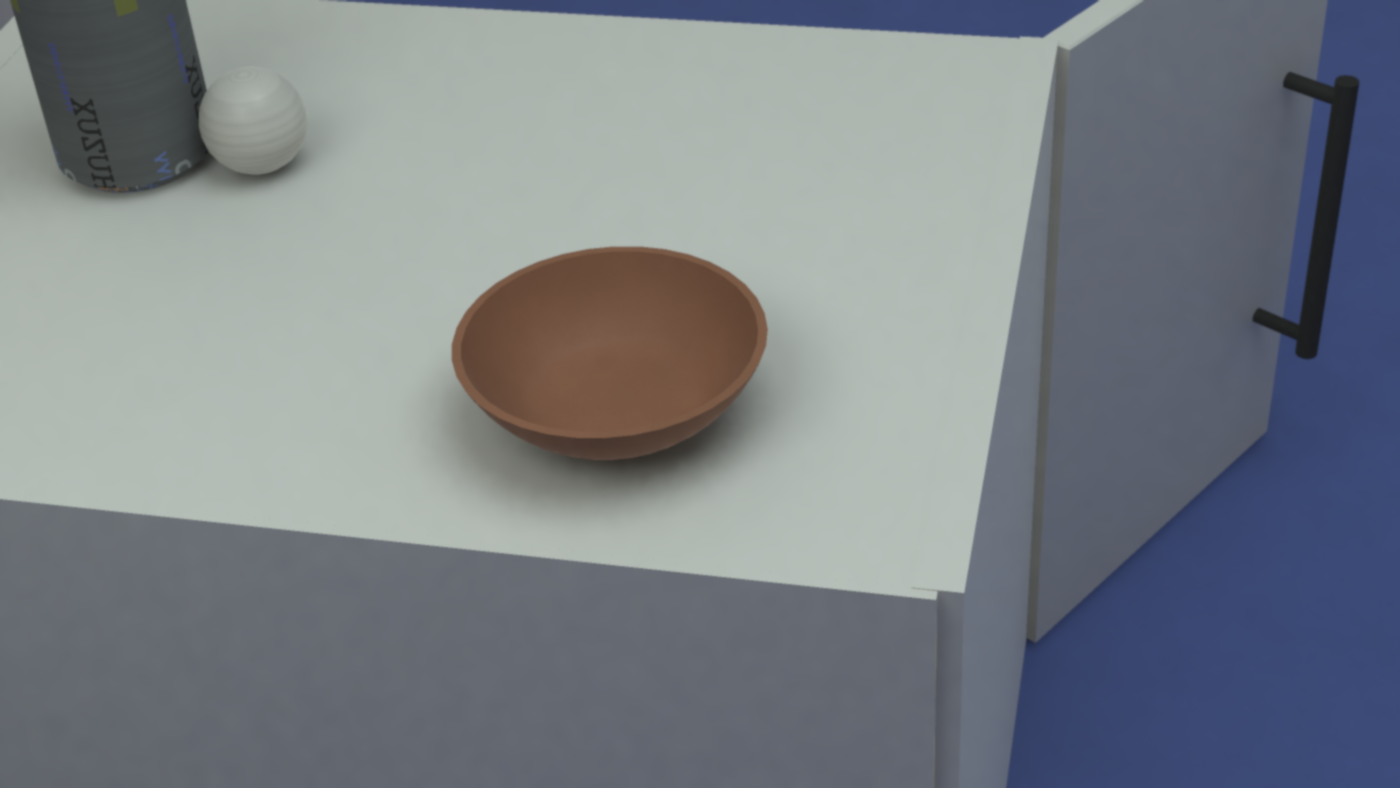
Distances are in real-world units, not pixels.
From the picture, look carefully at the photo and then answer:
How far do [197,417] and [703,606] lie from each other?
0.184 m

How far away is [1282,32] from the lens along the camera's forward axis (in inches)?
38.51

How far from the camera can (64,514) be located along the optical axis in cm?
66.1

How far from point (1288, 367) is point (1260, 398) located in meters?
0.083

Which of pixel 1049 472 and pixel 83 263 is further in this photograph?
pixel 1049 472

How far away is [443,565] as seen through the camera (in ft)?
2.096

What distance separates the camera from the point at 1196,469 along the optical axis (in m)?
1.112

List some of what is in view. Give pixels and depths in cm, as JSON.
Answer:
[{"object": "ball", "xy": [253, 120], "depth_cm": 77.5}]

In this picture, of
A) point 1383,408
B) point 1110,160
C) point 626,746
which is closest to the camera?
point 626,746

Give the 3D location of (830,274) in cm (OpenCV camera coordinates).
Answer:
(4.5, -4.1, 73.1)

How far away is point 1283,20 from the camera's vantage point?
974mm

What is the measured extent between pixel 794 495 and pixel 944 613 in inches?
2.41

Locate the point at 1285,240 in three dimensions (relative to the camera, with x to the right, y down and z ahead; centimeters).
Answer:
(29.6, -7.8, 107.7)

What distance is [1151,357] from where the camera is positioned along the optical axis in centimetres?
101.5

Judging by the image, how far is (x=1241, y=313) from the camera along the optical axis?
1073mm

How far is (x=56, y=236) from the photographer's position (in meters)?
0.777

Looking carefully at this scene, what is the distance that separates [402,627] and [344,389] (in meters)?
0.086

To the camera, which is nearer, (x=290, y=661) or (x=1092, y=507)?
(x=290, y=661)
